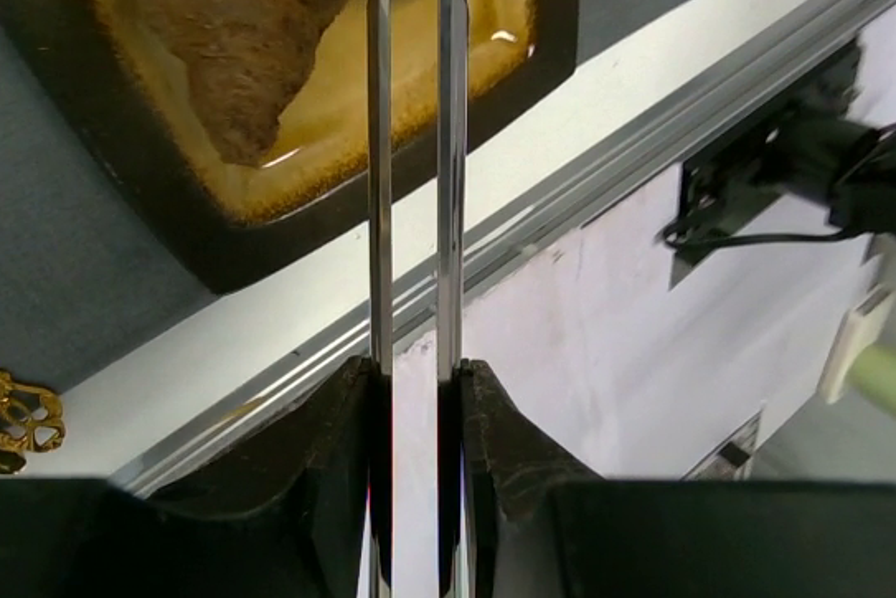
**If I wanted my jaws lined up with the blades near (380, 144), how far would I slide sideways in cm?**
Left: 0.7 centimetres

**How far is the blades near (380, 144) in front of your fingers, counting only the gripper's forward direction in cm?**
Approximately 2.6 centimetres

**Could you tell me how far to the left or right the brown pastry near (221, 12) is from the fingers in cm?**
Left: 4.8 centimetres

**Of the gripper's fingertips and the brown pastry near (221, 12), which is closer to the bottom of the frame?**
The gripper's fingertips

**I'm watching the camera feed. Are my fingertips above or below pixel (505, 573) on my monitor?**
Above

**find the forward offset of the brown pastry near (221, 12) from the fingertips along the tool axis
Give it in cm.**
Approximately 6.9 centimetres

